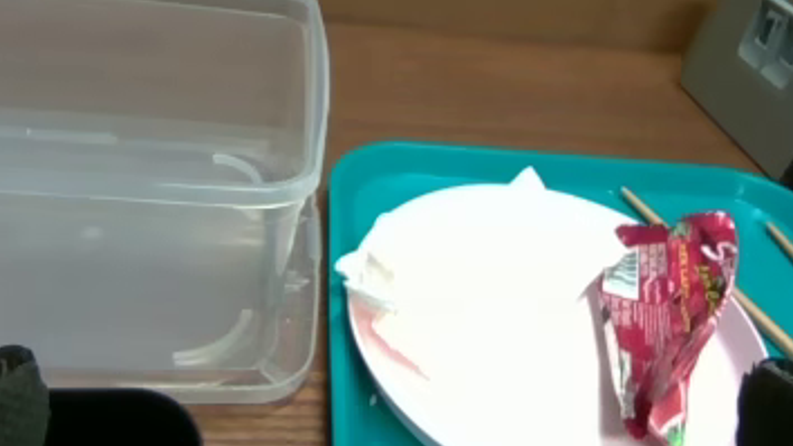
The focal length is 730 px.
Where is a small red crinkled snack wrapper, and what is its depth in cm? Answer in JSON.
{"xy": [666, 287], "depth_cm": 33.7}
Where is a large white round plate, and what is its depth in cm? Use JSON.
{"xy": [520, 426], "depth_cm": 28.7}
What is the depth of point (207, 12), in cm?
37.5
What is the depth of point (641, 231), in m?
0.371
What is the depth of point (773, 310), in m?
0.377
